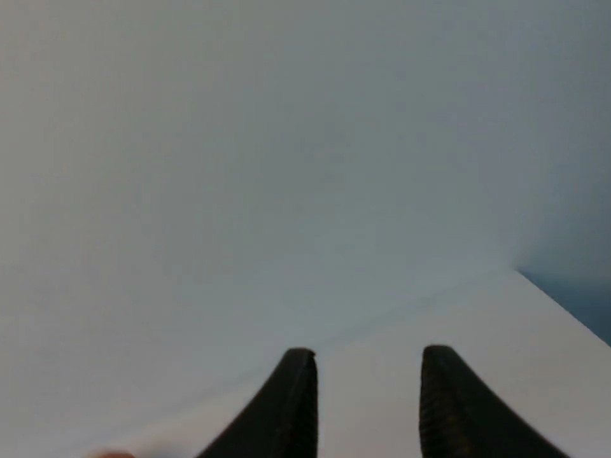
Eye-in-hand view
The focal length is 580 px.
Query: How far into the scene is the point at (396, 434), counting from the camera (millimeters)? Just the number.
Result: 486
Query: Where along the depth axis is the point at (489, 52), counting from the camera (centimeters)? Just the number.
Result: 53.8
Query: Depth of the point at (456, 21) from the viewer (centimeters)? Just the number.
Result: 52.0
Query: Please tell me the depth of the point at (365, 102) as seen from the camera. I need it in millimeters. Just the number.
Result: 535
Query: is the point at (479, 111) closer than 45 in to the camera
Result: Yes
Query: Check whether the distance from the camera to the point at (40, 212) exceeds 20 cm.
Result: Yes
